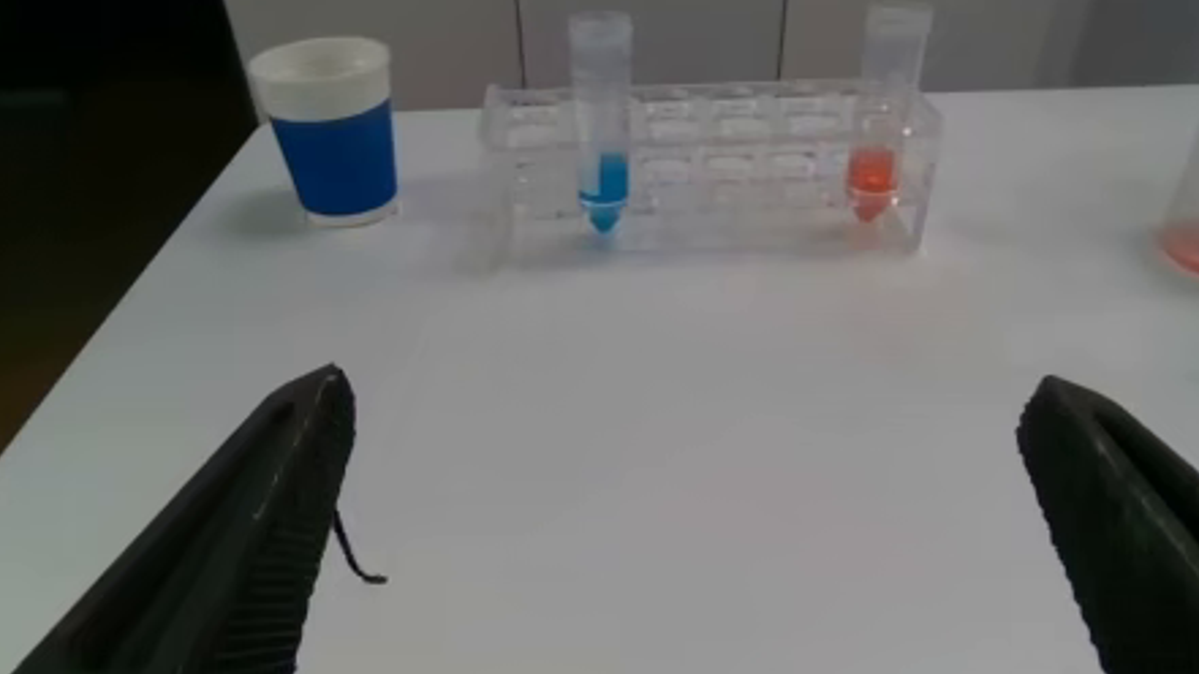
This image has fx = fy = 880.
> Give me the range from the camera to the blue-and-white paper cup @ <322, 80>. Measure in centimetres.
about 46.3 centimetres
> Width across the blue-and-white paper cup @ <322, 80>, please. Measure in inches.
about 2.4 inches
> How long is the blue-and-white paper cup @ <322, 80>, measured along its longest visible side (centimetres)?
about 10.7 centimetres
